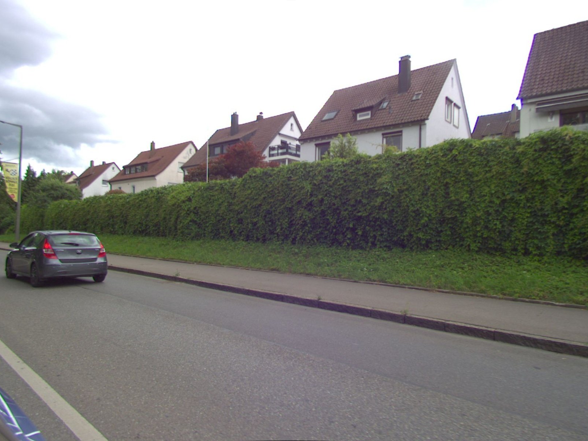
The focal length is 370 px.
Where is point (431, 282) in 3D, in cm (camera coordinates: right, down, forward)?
(326, 142, 868)

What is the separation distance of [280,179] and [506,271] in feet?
28.2

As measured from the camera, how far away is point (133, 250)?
1906 cm

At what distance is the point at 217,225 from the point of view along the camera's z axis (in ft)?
56.9

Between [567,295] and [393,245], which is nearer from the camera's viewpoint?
[567,295]

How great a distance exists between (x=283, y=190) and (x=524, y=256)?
27.5ft

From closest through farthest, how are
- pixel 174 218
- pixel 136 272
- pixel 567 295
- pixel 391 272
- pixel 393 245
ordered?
pixel 567 295 → pixel 391 272 → pixel 393 245 → pixel 136 272 → pixel 174 218

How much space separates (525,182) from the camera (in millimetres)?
9220

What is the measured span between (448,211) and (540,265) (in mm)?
2651

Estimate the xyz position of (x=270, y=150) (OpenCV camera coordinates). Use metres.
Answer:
(-2.14, -6.20, 33.39)

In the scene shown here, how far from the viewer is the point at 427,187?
1067 centimetres

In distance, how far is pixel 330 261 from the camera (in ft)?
37.6

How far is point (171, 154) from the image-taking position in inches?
1840

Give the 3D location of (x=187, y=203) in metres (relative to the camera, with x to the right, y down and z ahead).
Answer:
(-5.39, -0.82, 18.53)

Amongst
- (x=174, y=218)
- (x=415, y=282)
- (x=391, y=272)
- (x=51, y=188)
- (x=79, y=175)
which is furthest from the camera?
(x=79, y=175)

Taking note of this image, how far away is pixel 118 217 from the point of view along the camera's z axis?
24.8 metres

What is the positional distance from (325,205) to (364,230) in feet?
6.00

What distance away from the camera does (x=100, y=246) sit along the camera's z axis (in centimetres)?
939

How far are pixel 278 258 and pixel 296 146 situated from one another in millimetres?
24598

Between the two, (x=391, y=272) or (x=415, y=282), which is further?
(x=391, y=272)

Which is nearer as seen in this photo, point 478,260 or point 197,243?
point 478,260

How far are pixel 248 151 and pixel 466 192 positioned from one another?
53.9ft

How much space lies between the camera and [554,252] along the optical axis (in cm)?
866
